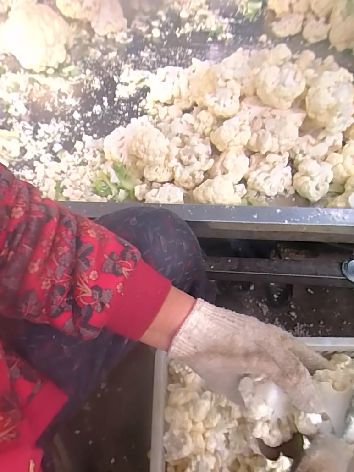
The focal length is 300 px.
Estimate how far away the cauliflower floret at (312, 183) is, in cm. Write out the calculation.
Endpoints: (325, 162), (308, 200)
Actual size ≈ 7.4 cm
Size in the image = √((325 - 308)² + (200 - 162)²) = 42 px
Distance = focal length · actual size / size in the image = 300 · 7.4 / 42 = 52.9 cm
